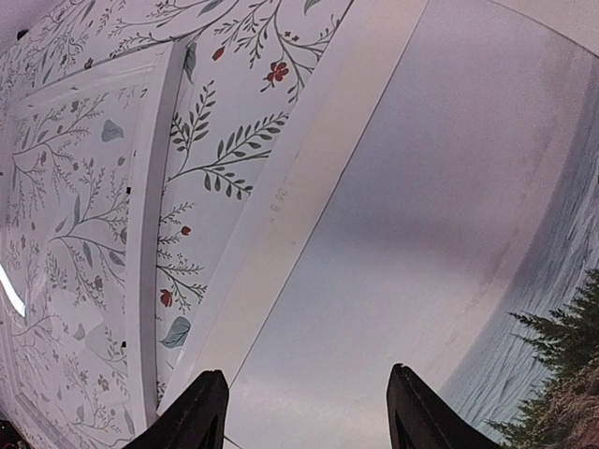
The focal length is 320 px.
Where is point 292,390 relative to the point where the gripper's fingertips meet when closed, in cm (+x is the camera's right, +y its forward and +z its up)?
(-0.6, 6.3, -3.8)

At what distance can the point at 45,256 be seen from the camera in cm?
24.9

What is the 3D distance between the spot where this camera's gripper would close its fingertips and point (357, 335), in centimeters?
5.8

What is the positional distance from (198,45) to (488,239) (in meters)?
0.206

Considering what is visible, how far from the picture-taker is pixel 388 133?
14.2cm

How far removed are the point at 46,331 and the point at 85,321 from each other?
10.0 cm

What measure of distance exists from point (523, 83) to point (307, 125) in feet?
0.370

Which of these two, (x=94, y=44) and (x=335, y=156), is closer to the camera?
(x=335, y=156)

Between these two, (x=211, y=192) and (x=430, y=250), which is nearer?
(x=430, y=250)

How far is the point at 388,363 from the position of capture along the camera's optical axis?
14.0 cm

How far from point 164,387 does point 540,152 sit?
26.5cm

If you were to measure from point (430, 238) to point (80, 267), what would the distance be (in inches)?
10.33

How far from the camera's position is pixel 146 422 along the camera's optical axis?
18.2cm

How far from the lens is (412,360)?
13.6 centimetres

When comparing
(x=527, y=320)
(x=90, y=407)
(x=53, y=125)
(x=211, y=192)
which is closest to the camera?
(x=527, y=320)

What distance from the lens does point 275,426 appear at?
160mm

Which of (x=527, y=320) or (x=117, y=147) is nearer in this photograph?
(x=527, y=320)

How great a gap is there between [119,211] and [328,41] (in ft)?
0.586

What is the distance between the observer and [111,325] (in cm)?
20.9

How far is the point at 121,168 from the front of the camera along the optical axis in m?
0.204

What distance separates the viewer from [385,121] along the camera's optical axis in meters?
0.143

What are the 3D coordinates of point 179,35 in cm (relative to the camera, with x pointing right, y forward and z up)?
(-8.8, 19.1, 13.5)

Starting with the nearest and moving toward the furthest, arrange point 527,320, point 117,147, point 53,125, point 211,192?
point 527,320, point 211,192, point 117,147, point 53,125

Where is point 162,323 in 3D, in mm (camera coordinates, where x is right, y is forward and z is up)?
(-91, 189, -66)

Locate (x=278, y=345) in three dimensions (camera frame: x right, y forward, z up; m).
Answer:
(-0.012, 0.159, -0.065)

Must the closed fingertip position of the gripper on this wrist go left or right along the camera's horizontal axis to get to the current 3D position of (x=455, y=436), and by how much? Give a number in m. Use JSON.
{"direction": "right", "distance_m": 0.032}

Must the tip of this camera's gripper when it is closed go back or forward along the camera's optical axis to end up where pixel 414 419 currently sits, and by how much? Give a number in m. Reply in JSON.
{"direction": "back", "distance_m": 0.025}
